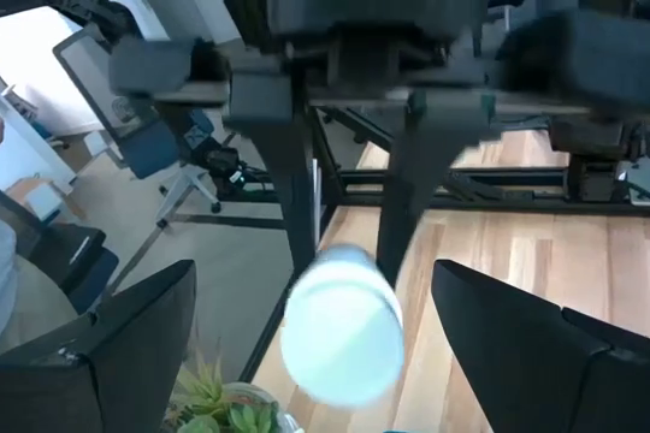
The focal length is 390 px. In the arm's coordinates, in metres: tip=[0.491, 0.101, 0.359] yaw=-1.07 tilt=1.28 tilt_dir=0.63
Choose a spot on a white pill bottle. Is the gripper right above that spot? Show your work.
White pill bottle: at (343, 322)
Where the gripper would land: (332, 293)
Offset right in the picture ≈ 0.000 m
Offset up in the picture ≈ -0.004 m
Picture right, in the arm's axes = (cos(yaw), sin(yaw)) = (cos(-1.07), sin(-1.07)) = (0.480, -0.877)
Picture up, in the arm's axes = (-sin(yaw), cos(yaw)) = (0.877, 0.480)
Move = offset right · picture right + offset up · picture up = 0.000 · (0.480, -0.877) + (-0.004) · (0.877, 0.480) = (-0.004, -0.002) m
Goal = tip + move = (0.491, 0.101) + (-0.004, -0.002) = (0.487, 0.099) m
Length of the move = √((-0.004)² + (-0.002)²) = 0.004 m
Lined up (within 0.02 m)? 0.004 < 0.02, so yes
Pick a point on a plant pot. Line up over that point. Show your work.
Plant pot: at (242, 391)
Where the gripper would land: (332, 293)
Offset right in the picture ≈ -0.159 m
Offset up in the picture ≈ 0.105 m (as if seen from straight overhead; perspective puts the point's pixel below the landing spot)
Picture right, in the arm's axes = (cos(yaw), sin(yaw)) = (cos(-1.07), sin(-1.07)) = (0.480, -0.877)
Picture up, in the arm's axes = (-sin(yaw), cos(yaw)) = (0.877, 0.480)
Move = offset right · picture right + offset up · picture up = -0.159 · (0.480, -0.877) + 0.105 · (0.877, 0.480) = (0.016, 0.190) m
Goal = tip + move = (0.491, 0.101) + (0.016, 0.190) = (0.507, 0.291) m
Length of the move = √(0.016² + 0.190²) = 0.191 m
Lined up before moving (within 0.02 m)? 0.191 ≥ 0.02, so no
